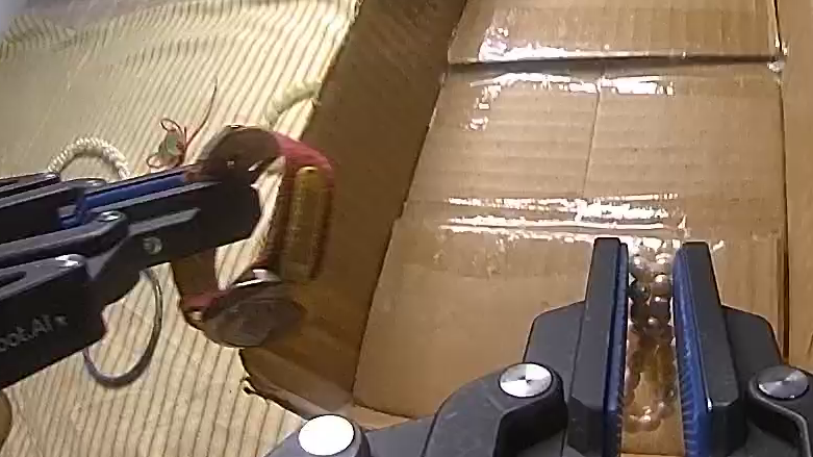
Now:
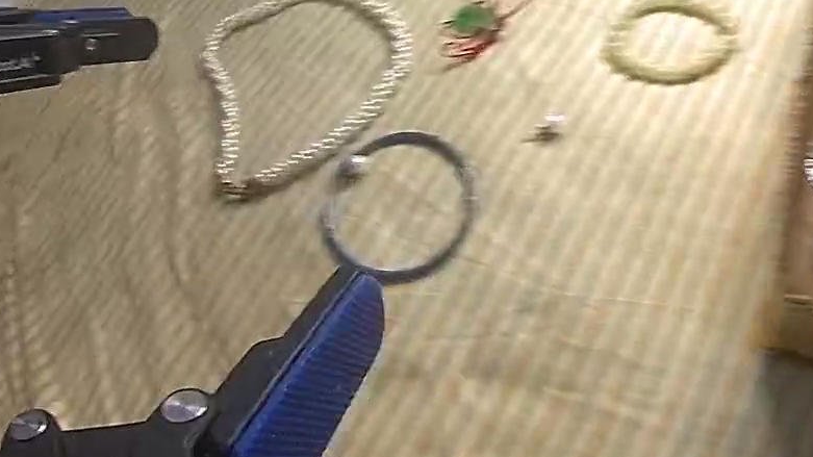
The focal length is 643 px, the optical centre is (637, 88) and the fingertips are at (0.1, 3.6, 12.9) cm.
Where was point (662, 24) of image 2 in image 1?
[300, 113]
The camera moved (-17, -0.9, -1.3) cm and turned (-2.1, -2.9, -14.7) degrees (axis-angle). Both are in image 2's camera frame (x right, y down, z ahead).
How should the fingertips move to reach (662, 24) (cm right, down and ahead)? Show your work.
In image 1: (300, 113)
Lens distortion: too large to triangulate
Depth by eye ≈ 32.4 cm
Right of the camera = (x - centre x) × depth / focal length = (662 - 637) × 32.4 / 643 = 1.3 cm
Down from the camera = (y - centre y) × depth / focal length = (24 - 88) × 32.4 / 643 = -3.2 cm
Offset = (right, down, depth) - fingertips = (1.3, -3.2, 32.4) - (0.1, 3.6, 12.9) = (1.2, -6.8, 19.5) cm
Between the fingers? no
